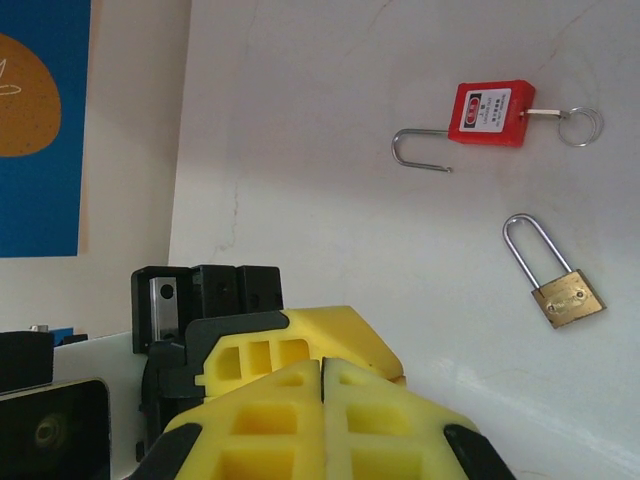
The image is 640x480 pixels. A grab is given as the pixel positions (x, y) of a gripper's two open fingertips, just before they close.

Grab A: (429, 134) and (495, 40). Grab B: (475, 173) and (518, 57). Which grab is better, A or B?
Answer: B

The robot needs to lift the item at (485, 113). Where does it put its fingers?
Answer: [[487, 164], [497, 70]]

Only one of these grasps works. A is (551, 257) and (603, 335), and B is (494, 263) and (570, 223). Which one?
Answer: A

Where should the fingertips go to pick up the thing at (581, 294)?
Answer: [[529, 315], [614, 278]]

